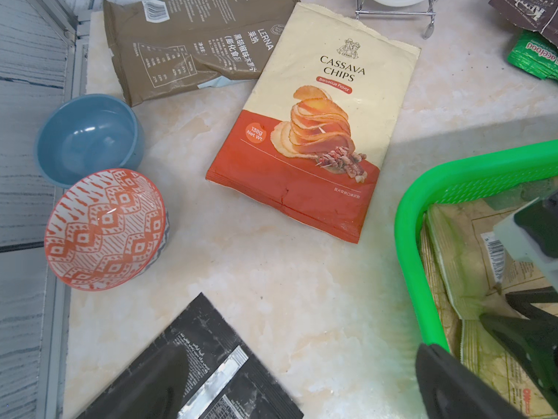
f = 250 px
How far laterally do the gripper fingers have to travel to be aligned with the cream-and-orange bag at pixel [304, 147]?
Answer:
0.5 inches to the right
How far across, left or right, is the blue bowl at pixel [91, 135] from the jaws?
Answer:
10.2 inches to the left
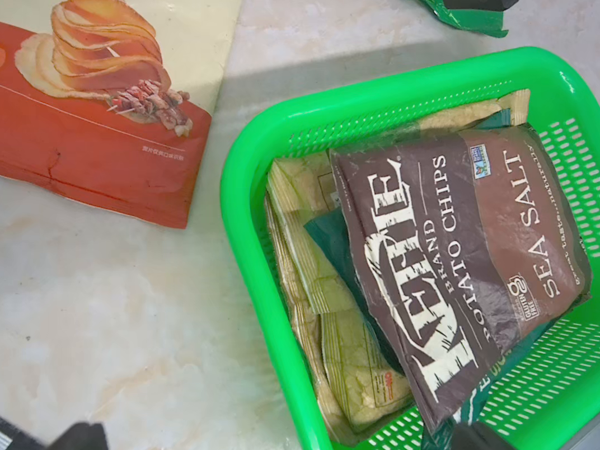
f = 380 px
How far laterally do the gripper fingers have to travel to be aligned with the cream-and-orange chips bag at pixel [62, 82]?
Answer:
5.8 inches to the left
